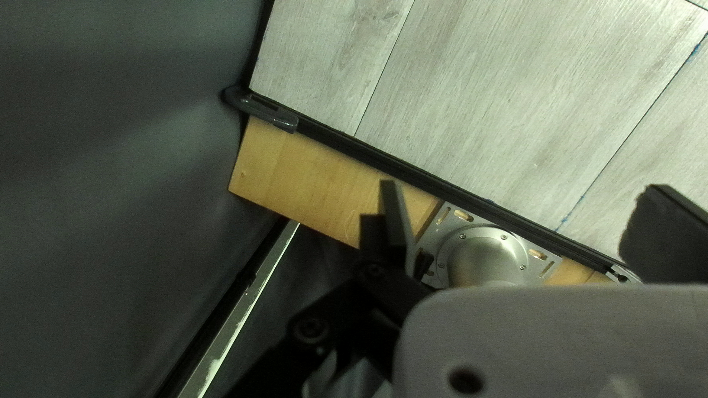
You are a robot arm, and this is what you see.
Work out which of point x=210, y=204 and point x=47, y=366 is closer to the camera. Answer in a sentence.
Out of point x=210, y=204 and point x=47, y=366, closest to the camera is point x=47, y=366.
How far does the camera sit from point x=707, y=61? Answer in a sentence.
From where the picture was taken, point x=707, y=61 is about 450 mm away.
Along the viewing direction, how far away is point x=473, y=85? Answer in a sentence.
The distance between the lens and point x=473, y=85 is 495 mm.
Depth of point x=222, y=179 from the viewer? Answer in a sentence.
The camera sees point x=222, y=179 at a depth of 460 mm.
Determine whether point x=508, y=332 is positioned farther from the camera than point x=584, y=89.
No.
